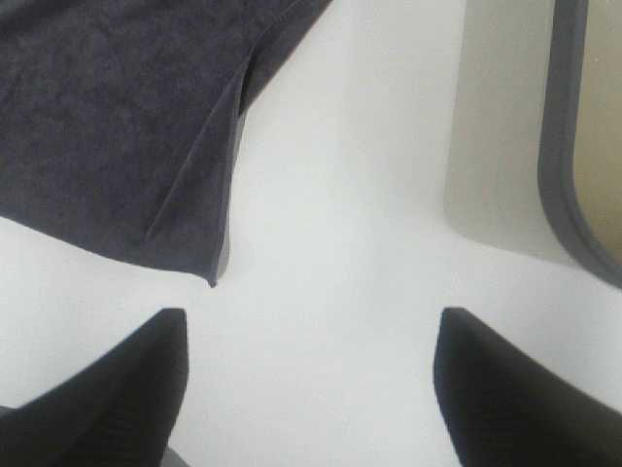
what depth is the surface at (x=114, y=286) at
~38.3 cm
I want to know how far the towel seen at (x=125, y=125) is from the surface at (x=9, y=340).
~18.9 cm
Which is more close to camera, the surface at (x=9, y=340) or the surface at (x=576, y=451)?
the surface at (x=576, y=451)
At what distance from the camera does the surface at (x=49, y=21) appear?
~39.1 cm
How distant is the surface at (x=345, y=51) from the surface at (x=220, y=401)?
~29.3 cm
Checking: how far is the towel seen at (x=125, y=125) from my camera right now?
~38.7 cm
